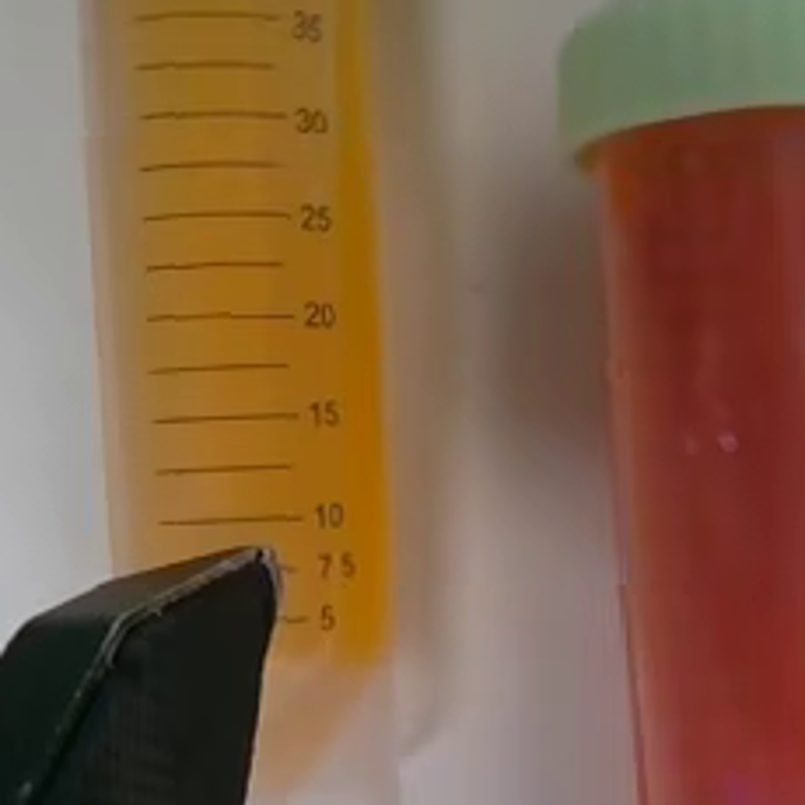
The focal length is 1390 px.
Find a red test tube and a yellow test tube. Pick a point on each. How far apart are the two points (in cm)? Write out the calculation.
Red test tube: at (761, 533), depth ≈ 13.0 cm
Yellow test tube: at (246, 215), depth ≈ 13.3 cm
Offset across the image ≈ 5.8 cm
Depth offset = 13.3 - 13.0 = 0.3 cm
Straight-line distance = √(offset across the image² + depth offset²) = √(5.8² + 0.3²) = 5.8 cm
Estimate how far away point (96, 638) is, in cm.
7.6
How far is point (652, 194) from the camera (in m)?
0.130
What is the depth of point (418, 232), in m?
0.154
